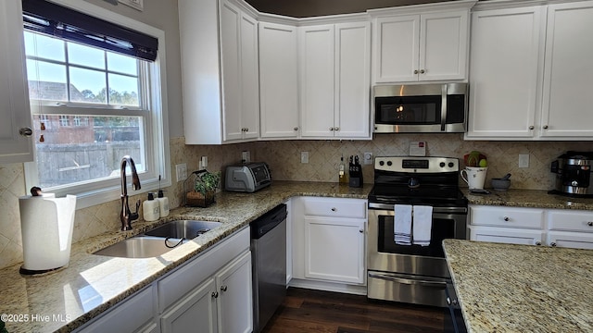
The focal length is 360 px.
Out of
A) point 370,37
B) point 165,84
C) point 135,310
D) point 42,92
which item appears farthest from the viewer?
point 370,37

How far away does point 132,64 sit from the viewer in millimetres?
2250

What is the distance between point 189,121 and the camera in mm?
2645

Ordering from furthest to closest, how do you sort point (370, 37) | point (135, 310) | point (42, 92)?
point (370, 37), point (42, 92), point (135, 310)

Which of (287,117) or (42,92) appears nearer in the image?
(42,92)

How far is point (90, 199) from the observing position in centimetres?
186

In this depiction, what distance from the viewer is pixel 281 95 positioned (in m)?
3.27

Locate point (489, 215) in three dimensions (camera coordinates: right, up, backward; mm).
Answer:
(1473, -371, -2748)

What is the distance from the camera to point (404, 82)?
3.06 meters

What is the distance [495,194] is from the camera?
296cm

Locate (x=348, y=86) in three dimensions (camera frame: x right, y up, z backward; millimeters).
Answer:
(467, 715, -3215)

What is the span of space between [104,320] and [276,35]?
8.71ft

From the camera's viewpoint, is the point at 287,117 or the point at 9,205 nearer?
the point at 9,205

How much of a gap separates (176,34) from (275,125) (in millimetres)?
1129

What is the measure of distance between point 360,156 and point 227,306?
6.67ft

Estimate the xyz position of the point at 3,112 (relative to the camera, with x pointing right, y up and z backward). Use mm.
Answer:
(-954, 176, -1173)

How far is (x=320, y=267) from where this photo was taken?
3.17 m

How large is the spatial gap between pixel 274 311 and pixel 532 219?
2.04 m

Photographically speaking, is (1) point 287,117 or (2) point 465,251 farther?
(1) point 287,117

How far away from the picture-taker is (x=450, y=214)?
9.15 ft

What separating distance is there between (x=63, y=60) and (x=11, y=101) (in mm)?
681

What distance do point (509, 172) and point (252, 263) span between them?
243 cm

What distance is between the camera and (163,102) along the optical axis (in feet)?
7.96
